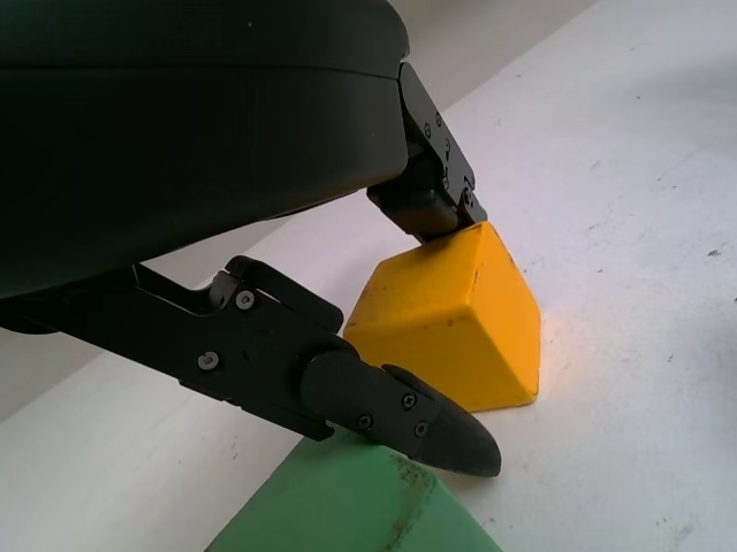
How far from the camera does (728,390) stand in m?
0.106

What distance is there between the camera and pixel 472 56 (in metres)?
0.475

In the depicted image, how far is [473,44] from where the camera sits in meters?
0.477

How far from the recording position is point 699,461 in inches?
3.89

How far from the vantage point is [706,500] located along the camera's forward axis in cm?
9.3

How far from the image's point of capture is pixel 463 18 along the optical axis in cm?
47.5

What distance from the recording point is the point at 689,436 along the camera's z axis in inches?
4.08

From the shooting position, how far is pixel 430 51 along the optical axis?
0.477 meters

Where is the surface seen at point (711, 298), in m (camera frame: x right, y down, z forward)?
(0.097, 0.007, 0.126)

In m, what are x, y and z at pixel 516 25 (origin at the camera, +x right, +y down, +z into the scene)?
(0.158, -0.260, 0.473)

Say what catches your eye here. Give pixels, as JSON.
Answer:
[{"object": "green block", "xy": [351, 506]}]

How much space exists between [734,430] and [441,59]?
0.460 meters
